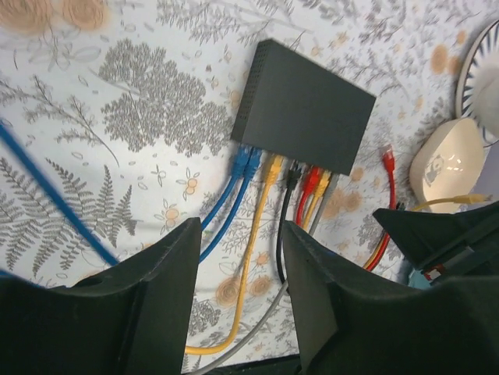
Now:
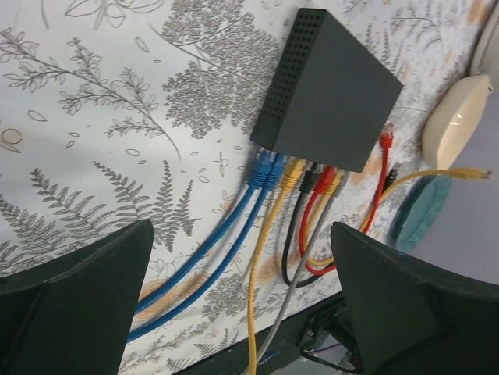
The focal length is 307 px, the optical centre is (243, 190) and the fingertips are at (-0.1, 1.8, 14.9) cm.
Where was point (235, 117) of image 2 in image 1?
[168, 137]
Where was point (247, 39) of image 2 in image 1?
[172, 79]
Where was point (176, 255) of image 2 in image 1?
[121, 251]
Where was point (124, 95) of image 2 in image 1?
[70, 113]
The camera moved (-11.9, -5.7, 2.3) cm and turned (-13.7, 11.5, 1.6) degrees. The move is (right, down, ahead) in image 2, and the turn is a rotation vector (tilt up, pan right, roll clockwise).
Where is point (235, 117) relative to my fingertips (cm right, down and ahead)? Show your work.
Match in image 1: (168, 137)
Lens distortion: small
Without the rotation = (168, 137) rotated by (13.7, -11.5, -1.6) degrees = (86, 52)
Disparity in x = 86 − 235 = -149 px
Pixels from centre = 86 − 243 = -157 px
Depth = (focal length × move right − pixels from centre × move ahead) / disparity = (307 × (-11.9) − (-157) × 2.3) / (-149) = (-3653.3 − (-361.1)) / (-149) = -3292.2 / (-149) = 22.1 cm
Right of the camera = (x − centre x) × depth / focal length = (235 − 243) × 22.1 / 307 = -0.6 cm
Down from the camera = (y − centre y) × depth / focal length = (117 − 190) × 22.1 / 307 = -5.3 cm
From the fingertips = (right, down, depth) − fingertips = (-0.6, -5.3, 22.1) − (-0.1, 1.8, 14.9) = (-0.5, -7.1, 7.2) cm
Between the fingers? no
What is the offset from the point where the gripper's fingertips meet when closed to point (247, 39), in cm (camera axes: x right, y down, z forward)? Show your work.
Match in image 1: (172, 79)
Lens distortion: small
Without the rotation = (172, 79) rotated by (13.7, -11.5, -1.6) degrees = (83, -24)
Disparity in x = 83 − 247 = -164 px
Pixels from centre = 83 − 243 = -160 px
Depth = (focal length × move right − pixels from centre × move ahead) / disparity = (307 × (-11.9) − (-160) × 2.3) / (-164) = (-3653.3 − (-368)) / (-164) = -3285.3 / (-164) = 20.0 cm
Right of the camera = (x − centre x) × depth / focal length = (247 − 243) × 20.0 / 307 = 0.3 cm
Down from the camera = (y − centre y) × depth / focal length = (39 − 190) × 20.0 / 307 = -9.8 cm
From the fingertips = (right, down, depth) − fingertips = (0.3, -9.8, 20.0) − (-0.1, 1.8, 14.9) = (0.4, -11.6, 5.1) cm
Between the fingers? no
